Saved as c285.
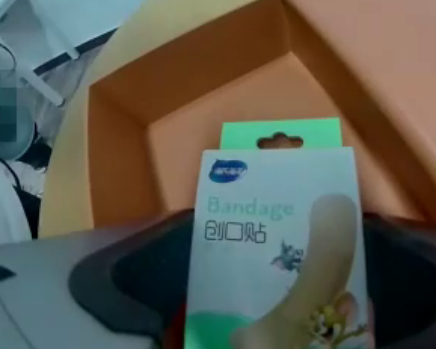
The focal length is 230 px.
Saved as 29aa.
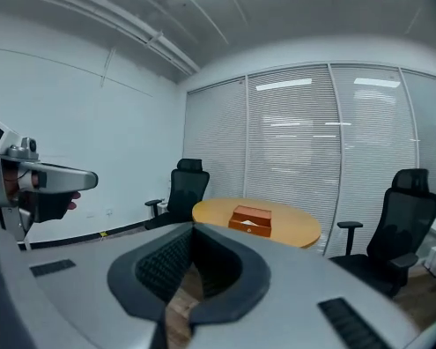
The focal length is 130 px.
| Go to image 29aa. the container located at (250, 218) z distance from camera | 85.3 cm |
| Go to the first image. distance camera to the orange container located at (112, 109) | 15.2 cm |
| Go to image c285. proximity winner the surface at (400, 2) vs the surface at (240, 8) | The surface at (400, 2) |
